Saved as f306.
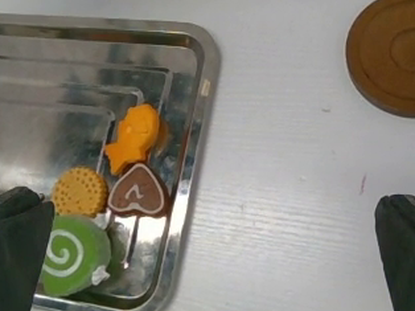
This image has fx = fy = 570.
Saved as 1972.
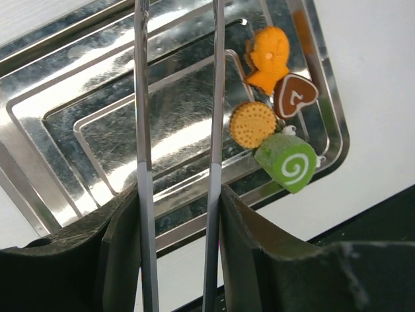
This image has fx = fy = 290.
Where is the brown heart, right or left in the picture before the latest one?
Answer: left
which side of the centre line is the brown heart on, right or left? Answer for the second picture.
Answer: right
